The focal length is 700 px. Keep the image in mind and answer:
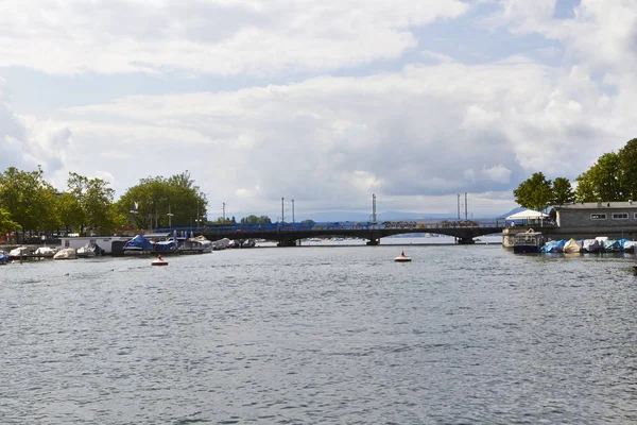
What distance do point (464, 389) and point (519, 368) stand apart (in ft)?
15.3

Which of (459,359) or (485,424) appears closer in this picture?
(485,424)

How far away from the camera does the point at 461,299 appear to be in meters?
59.2

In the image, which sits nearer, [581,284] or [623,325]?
[623,325]

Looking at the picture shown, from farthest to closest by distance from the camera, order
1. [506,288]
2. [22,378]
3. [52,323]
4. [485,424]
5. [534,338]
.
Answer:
[506,288] → [52,323] → [534,338] → [22,378] → [485,424]

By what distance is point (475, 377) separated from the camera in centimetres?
2956

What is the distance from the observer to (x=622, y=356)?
33.2m

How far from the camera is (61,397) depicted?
2752 centimetres

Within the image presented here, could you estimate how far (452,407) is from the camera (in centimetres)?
2528

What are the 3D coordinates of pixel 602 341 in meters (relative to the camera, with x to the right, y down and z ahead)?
(15.02, 6.82, 37.22)

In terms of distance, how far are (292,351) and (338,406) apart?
10778mm

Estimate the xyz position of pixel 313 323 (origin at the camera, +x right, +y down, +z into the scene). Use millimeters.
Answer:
(-314, 7293, 46250)

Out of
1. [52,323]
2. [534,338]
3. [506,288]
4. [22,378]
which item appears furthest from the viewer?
[506,288]

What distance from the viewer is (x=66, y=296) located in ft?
220

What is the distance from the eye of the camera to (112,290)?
7331 cm

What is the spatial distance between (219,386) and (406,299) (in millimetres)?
33159

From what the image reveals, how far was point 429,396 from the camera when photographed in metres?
26.8

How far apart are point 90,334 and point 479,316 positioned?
83.8 ft

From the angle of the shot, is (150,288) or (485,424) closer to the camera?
(485,424)

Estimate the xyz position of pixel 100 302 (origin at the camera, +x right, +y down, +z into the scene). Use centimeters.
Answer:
(-1918, 789, 6184)

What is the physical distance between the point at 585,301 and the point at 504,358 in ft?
84.9

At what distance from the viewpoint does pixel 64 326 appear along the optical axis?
46688 mm

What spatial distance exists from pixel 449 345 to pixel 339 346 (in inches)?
228
